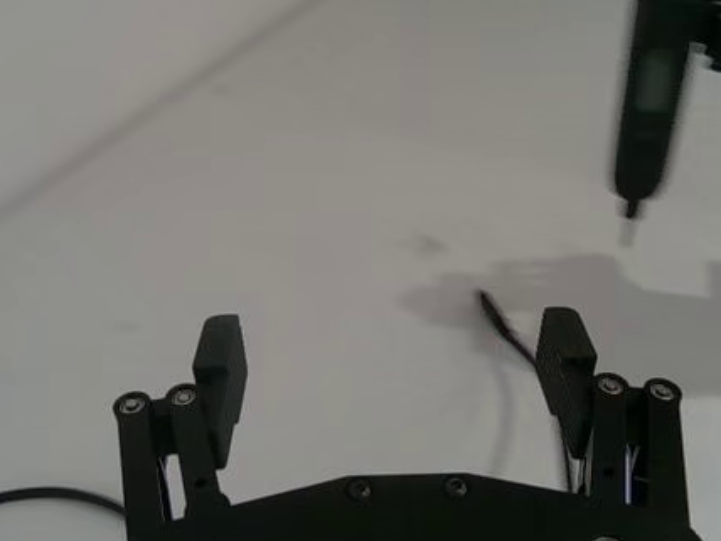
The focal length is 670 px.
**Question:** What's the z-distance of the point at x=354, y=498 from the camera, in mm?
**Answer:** I'd estimate 109 millimeters.

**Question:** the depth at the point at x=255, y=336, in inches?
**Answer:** I'd say 14.4 inches.

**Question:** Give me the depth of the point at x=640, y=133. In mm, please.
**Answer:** Roughly 255 millimeters from the viewpoint.

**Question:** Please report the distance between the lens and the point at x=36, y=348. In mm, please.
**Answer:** Somewhere near 381 millimeters.

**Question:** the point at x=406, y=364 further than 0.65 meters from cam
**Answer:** no

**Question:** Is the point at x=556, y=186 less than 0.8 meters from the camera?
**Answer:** yes

